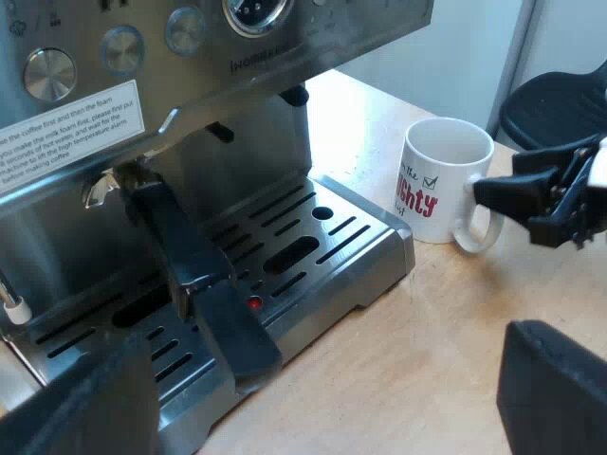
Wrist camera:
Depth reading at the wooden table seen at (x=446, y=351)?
461 mm
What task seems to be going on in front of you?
Grasping a mug by its handle, perhaps for making coffee
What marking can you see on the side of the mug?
The mug has printed lettering in red and black, along with a checked box.
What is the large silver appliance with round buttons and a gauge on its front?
It is an espresso machine.
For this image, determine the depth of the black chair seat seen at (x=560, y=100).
1166 mm
